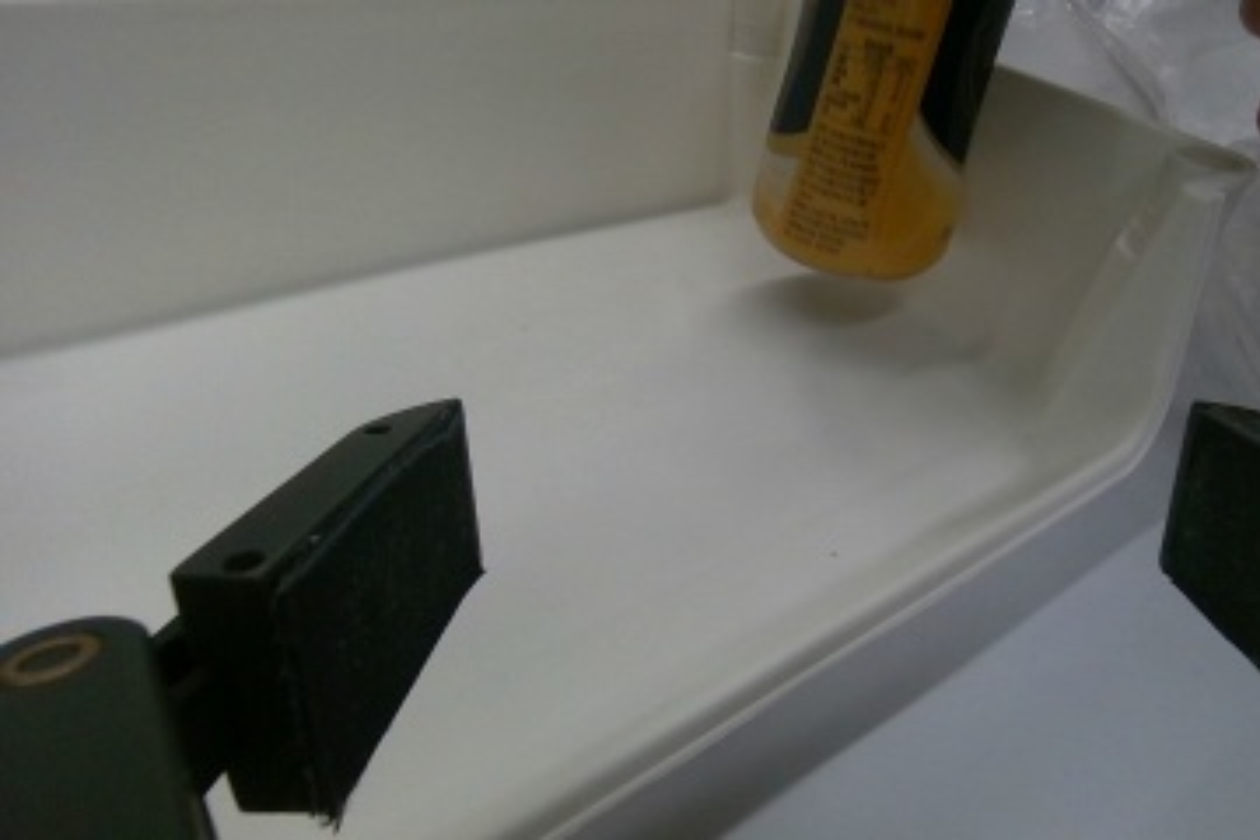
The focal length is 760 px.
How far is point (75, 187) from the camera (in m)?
0.191
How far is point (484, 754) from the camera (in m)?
0.141
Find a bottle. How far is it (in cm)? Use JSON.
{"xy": [859, 194], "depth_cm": 20.6}
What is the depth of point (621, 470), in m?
0.195
